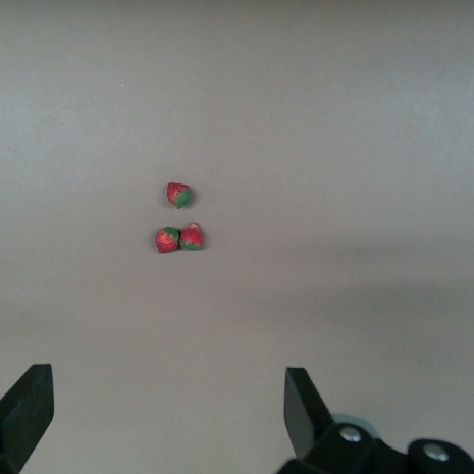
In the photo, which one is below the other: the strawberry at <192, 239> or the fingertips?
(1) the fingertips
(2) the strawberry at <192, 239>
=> (1)
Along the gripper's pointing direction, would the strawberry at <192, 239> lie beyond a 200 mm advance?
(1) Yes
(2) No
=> (1)
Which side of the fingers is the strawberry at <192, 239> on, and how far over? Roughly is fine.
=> 6 mm to the right.
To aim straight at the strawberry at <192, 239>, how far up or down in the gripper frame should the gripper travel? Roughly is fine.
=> 6 mm up.
